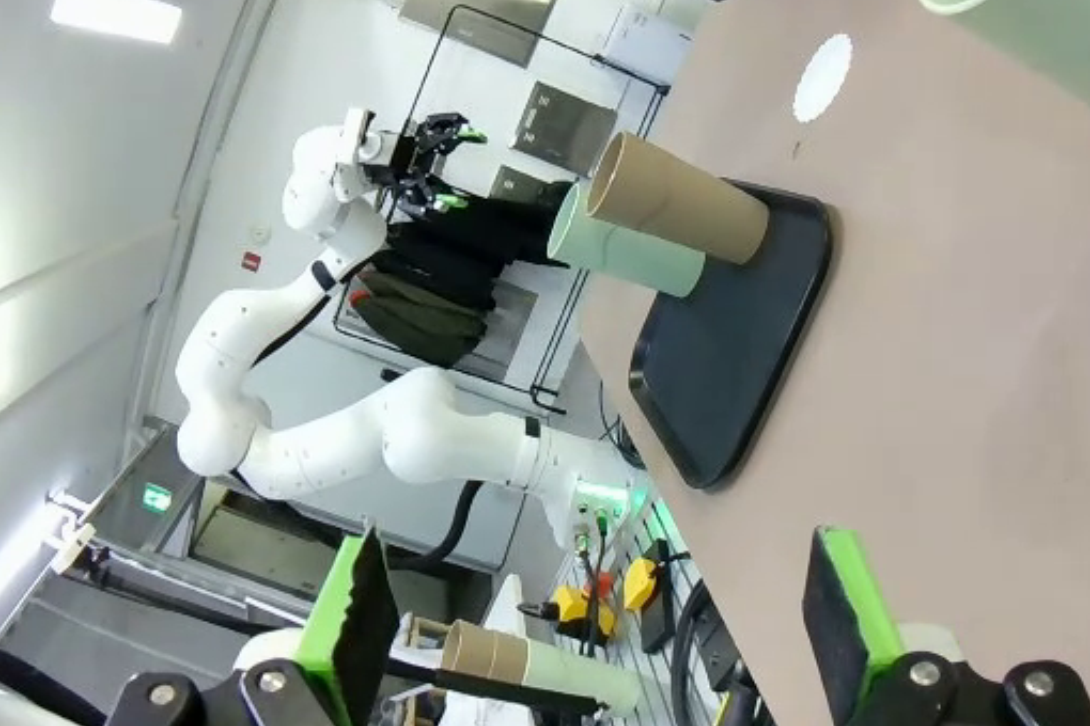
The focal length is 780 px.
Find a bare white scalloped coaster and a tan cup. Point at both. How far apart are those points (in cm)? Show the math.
Bare white scalloped coaster: pixel (823, 77), depth ~ 69.1 cm
Tan cup: pixel (648, 191), depth ~ 65.5 cm
Offset in the image plane ~ 21.2 cm
Depth offset = 69.1 - 65.5 = 3.6 cm
Straight-line distance = sqrt(offset in the image plane**2 + depth offset**2) = sqrt(21.2**2 + 3.6**2) = 21.5 cm
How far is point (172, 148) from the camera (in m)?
3.526
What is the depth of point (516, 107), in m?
4.362
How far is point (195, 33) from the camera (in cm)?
325.5
